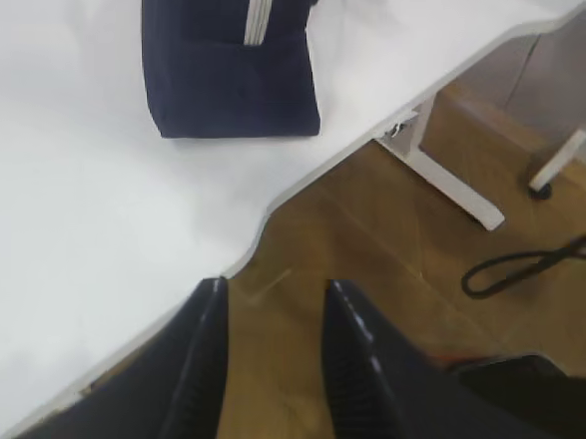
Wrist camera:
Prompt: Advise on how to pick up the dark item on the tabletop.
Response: Line the gripper up over the light strip, close gently on it if it stands clear of the surface, and lift slowly.

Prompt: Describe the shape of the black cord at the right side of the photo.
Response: Bent into a rounded loop

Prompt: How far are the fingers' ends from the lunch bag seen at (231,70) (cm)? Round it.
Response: 30 centimetres.

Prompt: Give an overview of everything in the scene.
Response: A white table with a curved edge fills the upper left, and a dark navy item with a cream strip rests on it near the top of the photo. Below and to the right is a brown floor with a white metal leg or foot, a black cord and a partly visible black object with some red near it. Two dark gripper fingers reach in from the bottom edge.

